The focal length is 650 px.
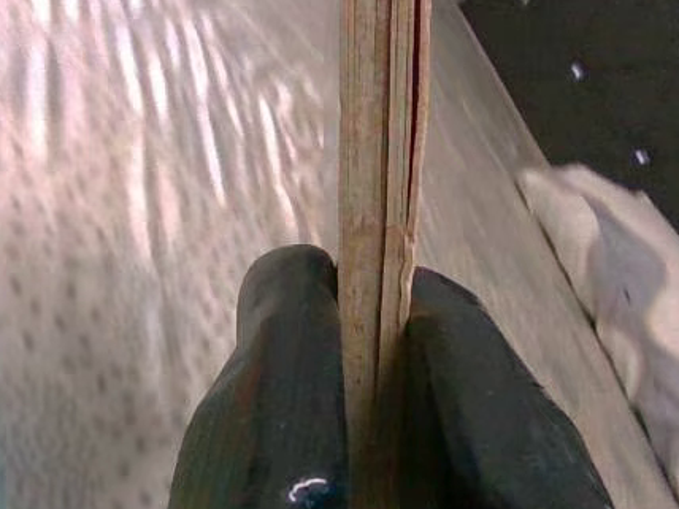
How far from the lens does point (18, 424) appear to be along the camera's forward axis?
283 millimetres

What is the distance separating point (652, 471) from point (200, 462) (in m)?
0.993

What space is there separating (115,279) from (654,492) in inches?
31.21

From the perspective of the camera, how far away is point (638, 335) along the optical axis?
997mm

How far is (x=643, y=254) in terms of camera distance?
1048mm

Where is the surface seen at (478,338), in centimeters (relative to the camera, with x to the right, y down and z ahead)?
(1.6, 1.0, 7.6)

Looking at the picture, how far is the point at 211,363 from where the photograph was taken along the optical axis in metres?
0.397

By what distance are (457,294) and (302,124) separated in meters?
0.599

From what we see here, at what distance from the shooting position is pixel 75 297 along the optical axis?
34.6 centimetres

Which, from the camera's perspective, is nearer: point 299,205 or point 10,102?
point 10,102

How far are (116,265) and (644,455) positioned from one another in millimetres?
819

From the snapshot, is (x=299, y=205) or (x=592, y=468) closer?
(x=592, y=468)

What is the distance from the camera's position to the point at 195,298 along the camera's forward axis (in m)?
0.417

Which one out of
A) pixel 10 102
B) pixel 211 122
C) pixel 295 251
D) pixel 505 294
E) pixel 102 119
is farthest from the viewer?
pixel 505 294

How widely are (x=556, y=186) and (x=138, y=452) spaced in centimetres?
96.9

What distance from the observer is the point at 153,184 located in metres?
0.445

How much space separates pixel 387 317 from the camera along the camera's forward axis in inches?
3.16

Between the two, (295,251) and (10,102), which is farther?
(10,102)

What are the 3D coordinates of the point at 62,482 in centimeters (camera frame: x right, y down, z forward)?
(-12.4, 10.2, 28.6)

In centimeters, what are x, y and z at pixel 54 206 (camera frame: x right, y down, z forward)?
(-16.5, -2.7, 37.0)

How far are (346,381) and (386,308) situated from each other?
0.011 m

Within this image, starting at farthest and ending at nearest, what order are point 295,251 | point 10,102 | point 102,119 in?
point 102,119 → point 10,102 → point 295,251

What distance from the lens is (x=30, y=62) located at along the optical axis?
0.417 m
